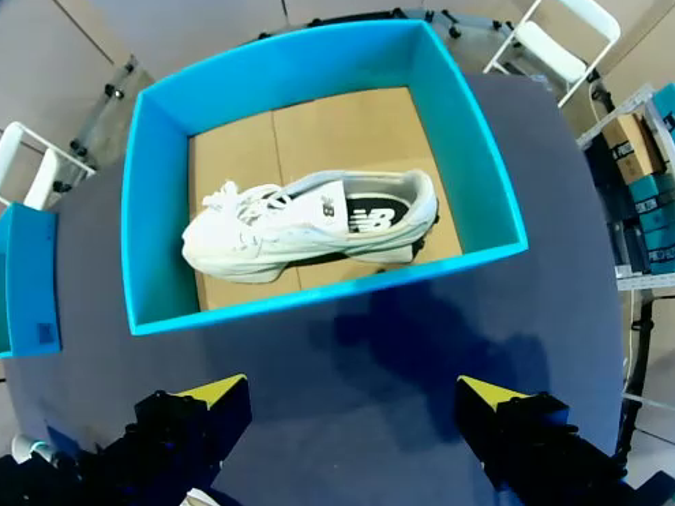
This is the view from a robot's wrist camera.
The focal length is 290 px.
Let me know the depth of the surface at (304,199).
In this image, the depth of the surface at (304,199) is roughly 0.265 m.
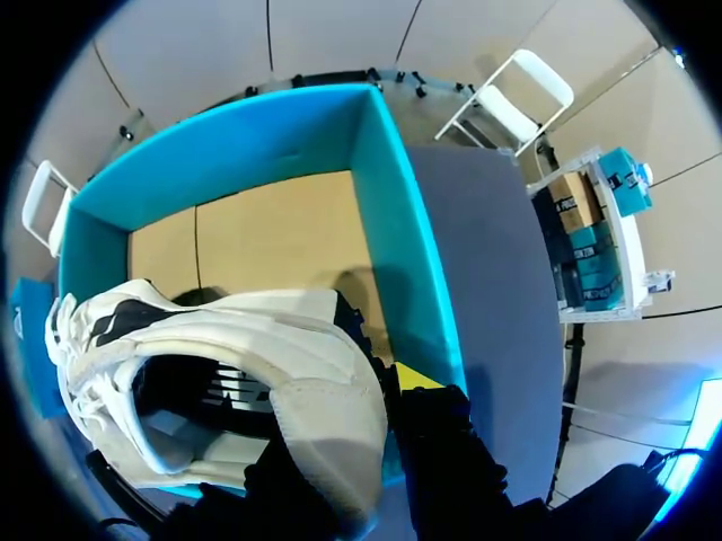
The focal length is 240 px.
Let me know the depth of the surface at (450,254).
In this image, the depth of the surface at (450,254) is roughly 0.300 m.
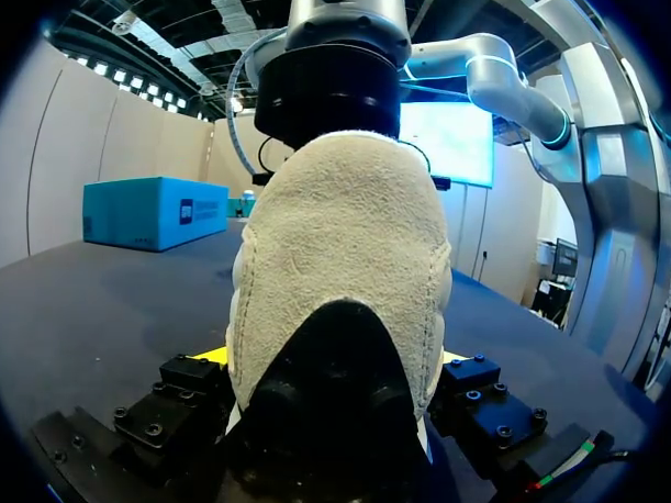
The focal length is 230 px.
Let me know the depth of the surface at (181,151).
In this image, the depth of the surface at (181,151) is roughly 2.052 m.
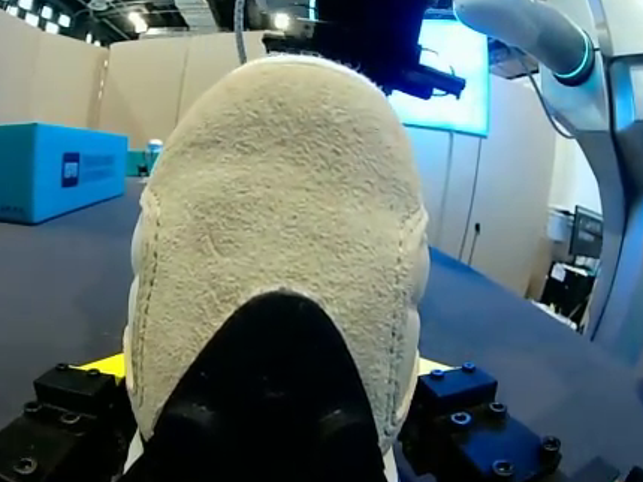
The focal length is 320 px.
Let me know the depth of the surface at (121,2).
In this image, the depth of the surface at (121,2) is roughly 3.270 m.
